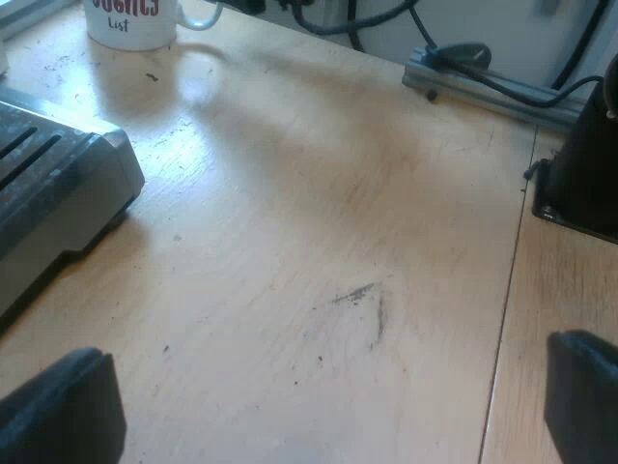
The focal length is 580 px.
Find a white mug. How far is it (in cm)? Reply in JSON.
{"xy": [129, 23], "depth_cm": 51.5}
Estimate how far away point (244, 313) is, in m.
0.344
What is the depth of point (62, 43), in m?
0.516
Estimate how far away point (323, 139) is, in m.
0.479
